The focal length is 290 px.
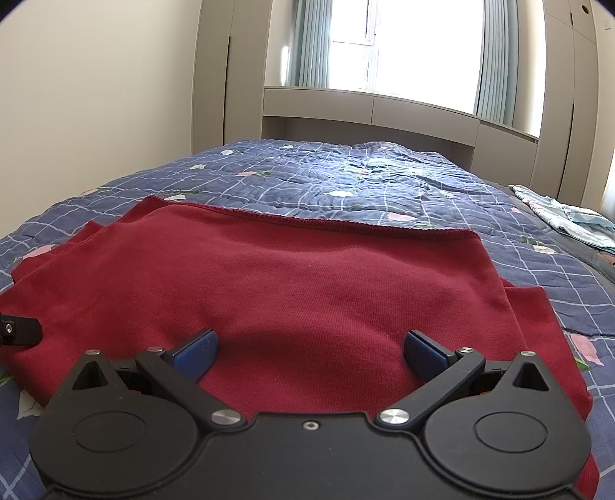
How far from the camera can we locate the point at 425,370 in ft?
0.349

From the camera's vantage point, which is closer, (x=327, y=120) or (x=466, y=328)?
(x=466, y=328)

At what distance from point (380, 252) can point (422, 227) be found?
0.454 ft

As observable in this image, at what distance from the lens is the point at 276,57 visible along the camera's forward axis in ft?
5.219

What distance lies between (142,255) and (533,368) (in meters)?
0.245

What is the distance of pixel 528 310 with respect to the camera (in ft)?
0.588

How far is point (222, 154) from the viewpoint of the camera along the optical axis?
82.2 centimetres

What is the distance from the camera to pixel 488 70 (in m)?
1.477

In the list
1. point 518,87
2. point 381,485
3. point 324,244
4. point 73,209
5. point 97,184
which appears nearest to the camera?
point 381,485

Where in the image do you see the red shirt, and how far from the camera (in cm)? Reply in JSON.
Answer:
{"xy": [269, 292], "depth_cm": 18.0}

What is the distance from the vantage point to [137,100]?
3.867ft

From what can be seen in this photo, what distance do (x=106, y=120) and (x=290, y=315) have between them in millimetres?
1524

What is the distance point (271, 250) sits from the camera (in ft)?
0.769

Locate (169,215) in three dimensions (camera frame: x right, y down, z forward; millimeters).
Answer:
(-145, -50, 266)

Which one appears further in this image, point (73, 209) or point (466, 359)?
point (73, 209)

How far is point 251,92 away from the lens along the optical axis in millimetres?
1565

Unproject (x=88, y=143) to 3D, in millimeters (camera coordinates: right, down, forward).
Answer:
(-1054, -574, 965)

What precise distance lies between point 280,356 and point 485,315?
14.0 centimetres
